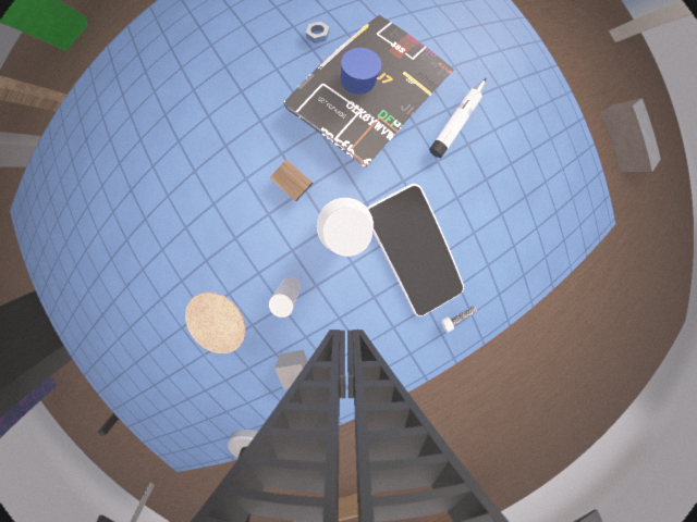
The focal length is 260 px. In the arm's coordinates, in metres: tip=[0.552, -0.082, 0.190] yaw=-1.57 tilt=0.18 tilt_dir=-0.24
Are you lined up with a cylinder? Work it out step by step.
Cylinder: at (284, 297)
Where the gripper would land: (337, 248)
Offset right in the image ≈ -0.051 m
Offset up in the image ≈ -0.036 m
Image right, in the arm's axes = (cos(yaw), sin(yaw)) = (cos(-1.57), sin(-1.57)) = (0.001, -1.000)
Image up, in the arm's axes = (-sin(yaw), cos(yaw)) = (1.000, 0.001)
Move = offset right × image right + offset up × image up = -0.051 × (0.001, -1.000) + (-0.036) × (1.000, 0.001) = (-0.036, 0.051) m
Goal = tip + move = (0.552, -0.082) + (-0.036, 0.051) = (0.516, -0.031) m
Distance to move = √((-0.036)² + 0.051²) = 0.062 m
Lined up (within 0.02 m)? 0.062 ≥ 0.02, so no
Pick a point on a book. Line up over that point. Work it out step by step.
Book: at (377, 106)
Where the gripper would land: (337, 248)
Offset right in the image ≈ 0.042 m
Offset up in the image ≈ 0.160 m
Image right, in the arm's axes = (cos(yaw), sin(yaw)) = (cos(-1.57), sin(-1.57)) = (0.001, -1.000)
Image up, in the arm's axes = (-sin(yaw), cos(yaw)) = (1.000, 0.001)
Move = offset right × image right + offset up × image up = 0.042 × (0.001, -1.000) + 0.160 × (1.000, 0.001) = (0.160, -0.042) m
Goal = tip + move = (0.552, -0.082) + (0.160, -0.042) = (0.712, -0.124) m
Distance to move = √(0.160² + (-0.042)²) = 0.165 m
Lined up before moving (within 0.02 m)? 0.165 ≥ 0.02, so no
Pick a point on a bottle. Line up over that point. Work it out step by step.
Bottle: at (345, 226)
Where the gripper would land: (337, 248)
Offset right in the image ≈ 0.003 m
Offset up in the image ≈ 0.036 m
Image right, in the arm's axes = (cos(yaw), sin(yaw)) = (cos(-1.57), sin(-1.57)) = (0.001, -1.000)
Image up, in the arm's axes = (-sin(yaw), cos(yaw)) = (1.000, 0.001)
Move = offset right × image right + offset up × image up = 0.003 × (0.001, -1.000) + 0.036 × (1.000, 0.001) = (0.036, -0.003) m
Goal = tip + move = (0.552, -0.082) + (0.036, -0.003) = (0.588, -0.085) m
Distance to move = √(0.036² + (-0.003)²) = 0.036 m
Lined up before moving (within 0.02 m)? 0.036 ≥ 0.02, so no
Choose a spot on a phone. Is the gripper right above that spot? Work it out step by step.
Phone: at (416, 249)
Where the gripper would land: (337, 248)
Offset right in the image ≈ 0.091 m
Offset up in the image ≈ -0.001 m
Image right, in the arm's axes = (cos(yaw), sin(yaw)) = (cos(-1.57), sin(-1.57)) = (0.001, -1.000)
Image up, in the arm's axes = (-sin(yaw), cos(yaw)) = (1.000, 0.001)
Move = offset right × image right + offset up × image up = 0.091 × (0.001, -1.000) + (-0.001) × (1.000, 0.001) = (-0.001, -0.091) m
Goal = tip + move = (0.552, -0.082) + (-0.001, -0.091) = (0.551, -0.173) m
Distance to move = √((-0.001)² + (-0.091)²) = 0.091 m
Lined up (within 0.02 m)? 0.091 ≥ 0.02, so no
